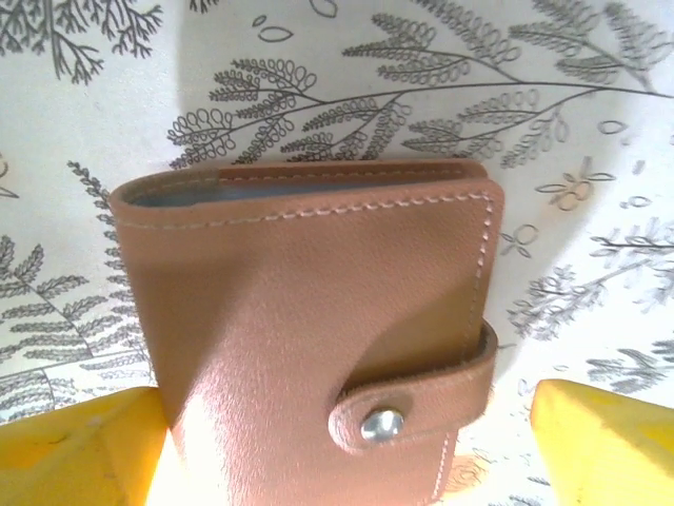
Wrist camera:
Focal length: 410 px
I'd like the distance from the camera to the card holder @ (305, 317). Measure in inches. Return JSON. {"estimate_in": 3.1}
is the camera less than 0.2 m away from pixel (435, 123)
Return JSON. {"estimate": true}
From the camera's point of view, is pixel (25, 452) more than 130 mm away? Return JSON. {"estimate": false}
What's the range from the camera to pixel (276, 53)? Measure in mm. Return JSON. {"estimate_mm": 78}
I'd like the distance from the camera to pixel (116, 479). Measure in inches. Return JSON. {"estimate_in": 3.0}
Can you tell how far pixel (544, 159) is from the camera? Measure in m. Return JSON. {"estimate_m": 0.096}
